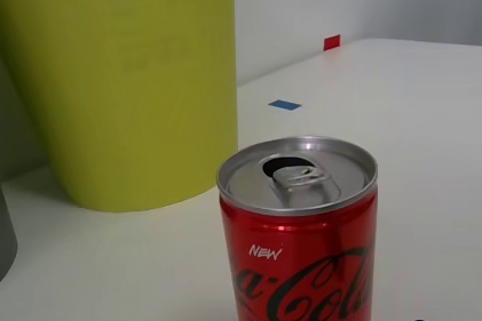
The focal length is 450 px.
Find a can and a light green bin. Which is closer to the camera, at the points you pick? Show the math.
Can: at (299, 277), depth ≈ 13.7 cm
Light green bin: at (112, 25), depth ≈ 26.6 cm
Compare the depths: 13.7 < 26.6
Closer to the camera: can
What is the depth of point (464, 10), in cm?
90.9
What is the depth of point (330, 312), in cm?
14.5
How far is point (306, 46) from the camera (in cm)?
67.1
